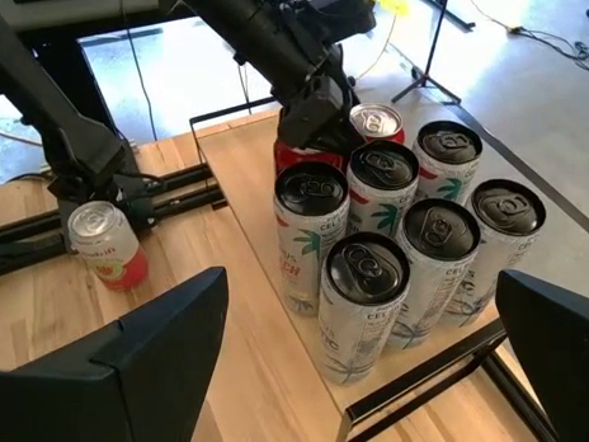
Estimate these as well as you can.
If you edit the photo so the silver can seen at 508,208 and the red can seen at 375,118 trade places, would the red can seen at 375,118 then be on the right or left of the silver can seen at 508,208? right
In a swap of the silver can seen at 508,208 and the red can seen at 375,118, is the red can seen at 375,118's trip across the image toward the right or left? right
